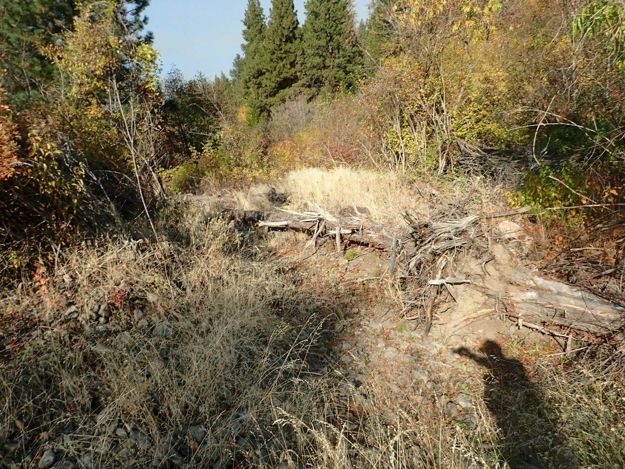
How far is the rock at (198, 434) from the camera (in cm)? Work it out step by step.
Endpoints: (198, 424), (198, 443)
Physical span ~ 13.8 cm
Span in the image = 443 - 424 = 19 px
Focal length ~ 340 px
Depth = focal length * physical span / span in the image = 340 * 13.8 / 19 = 246.9 cm
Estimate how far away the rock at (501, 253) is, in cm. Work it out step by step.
Endpoints: (496, 244), (507, 264)
Physical span ~ 25.9 cm
Span in the image = sqrt((507 - 496)**2 + (264 - 244)**2) = 23 px
Depth = focal length * physical span / span in the image = 340 * 25.9 / 23 = 382.9 cm
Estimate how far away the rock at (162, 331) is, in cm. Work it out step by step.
Endpoints: (152, 331), (172, 331)
Physical span ~ 20.4 cm
Span in the image = 172 - 152 = 20 px
Depth = focal length * physical span / span in the image = 340 * 20.4 / 20 = 346.8 cm
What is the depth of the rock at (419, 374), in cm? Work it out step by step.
Endpoints: (411, 373), (428, 376)
Physical span ~ 16.5 cm
Span in the image = sqrt((428 - 411)**2 + (376 - 373)**2) = 17 px
Depth = focal length * physical span / span in the image = 340 * 16.5 / 17 = 330.0 cm
